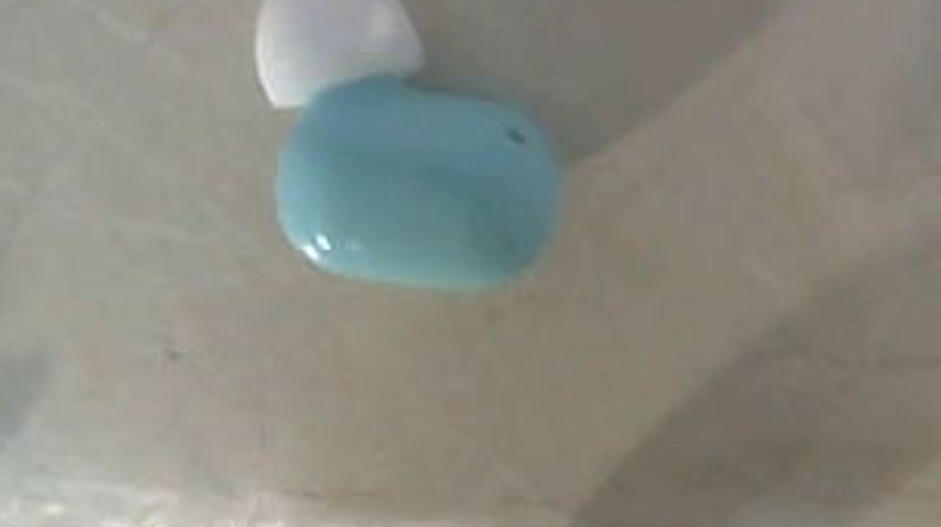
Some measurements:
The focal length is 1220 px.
the pale blue earbud at (408, 186) measured length: 3 cm
depth of the white earbud at (331, 29): 9 cm
